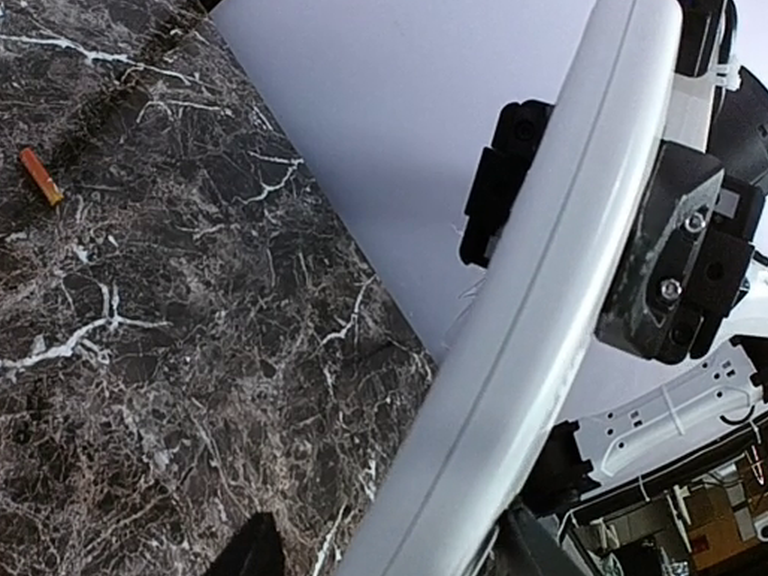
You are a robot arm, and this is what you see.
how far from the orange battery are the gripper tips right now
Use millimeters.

313 mm

